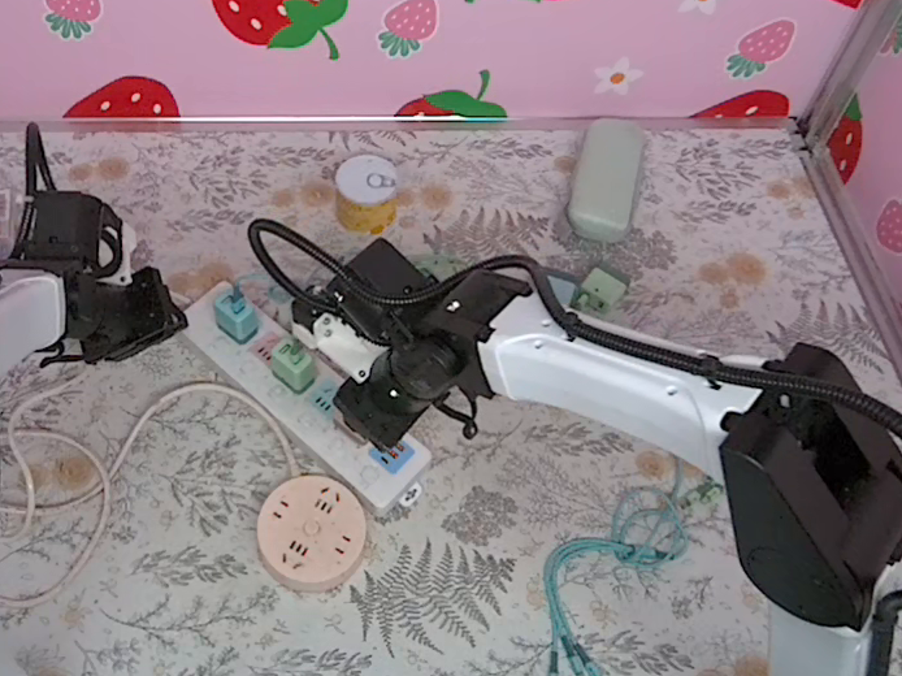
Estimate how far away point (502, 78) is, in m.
1.230
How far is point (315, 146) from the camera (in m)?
1.228
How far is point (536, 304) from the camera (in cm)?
64.2
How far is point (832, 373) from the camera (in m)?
0.519
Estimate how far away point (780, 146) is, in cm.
122.9
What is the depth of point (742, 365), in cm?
53.4
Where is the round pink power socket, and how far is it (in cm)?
(312, 531), 87.3 cm
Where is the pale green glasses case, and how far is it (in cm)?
(607, 168), 116.2 cm
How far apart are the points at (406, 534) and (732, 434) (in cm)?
46.6
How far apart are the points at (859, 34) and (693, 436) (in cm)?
84.5
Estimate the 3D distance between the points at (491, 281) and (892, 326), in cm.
69.2
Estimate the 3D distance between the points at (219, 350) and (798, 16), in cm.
80.8
